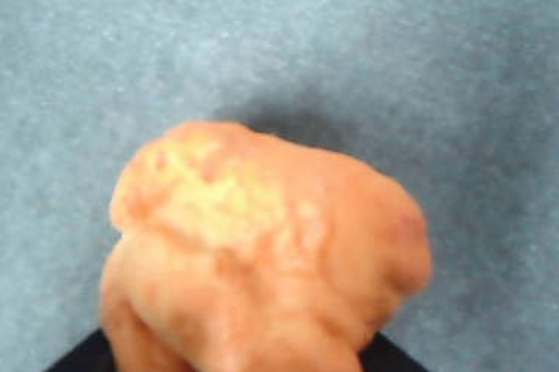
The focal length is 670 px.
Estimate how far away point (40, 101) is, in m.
0.15
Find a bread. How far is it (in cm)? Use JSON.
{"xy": [266, 265], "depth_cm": 9.2}
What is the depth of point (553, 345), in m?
0.13
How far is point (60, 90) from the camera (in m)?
0.14
